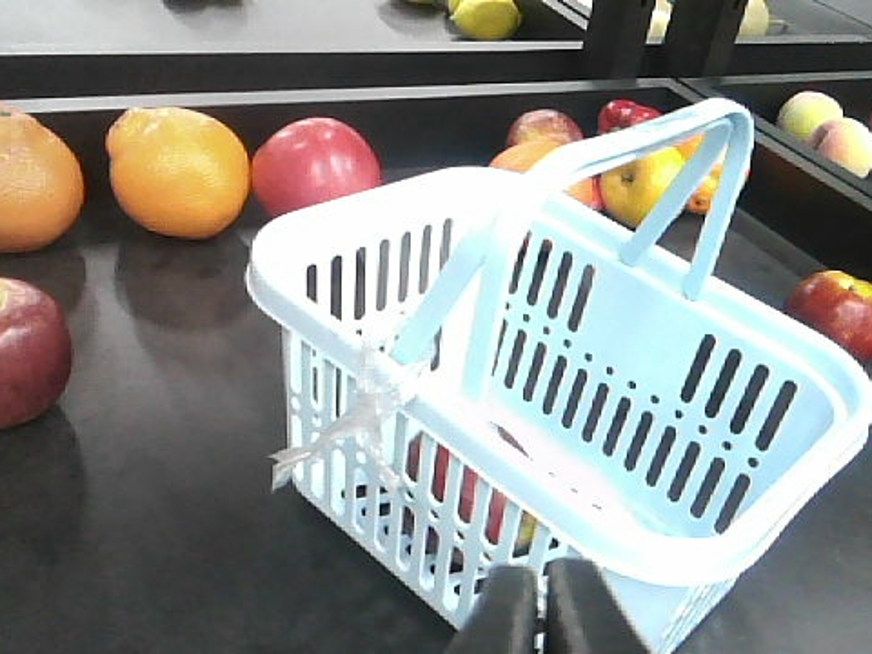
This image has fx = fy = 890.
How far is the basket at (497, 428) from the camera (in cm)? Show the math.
True size ≈ 31.0 cm
Edge pixels: (277, 486), (833, 341)
Size in the image = √((833 - 277)² + (486 - 341)²) = 575 px
Depth = focal length × true size / size in the image = 890 × 31.0 / 575 = 48.0 cm
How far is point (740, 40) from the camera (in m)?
1.144
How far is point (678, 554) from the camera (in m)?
0.318
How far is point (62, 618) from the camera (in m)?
0.416
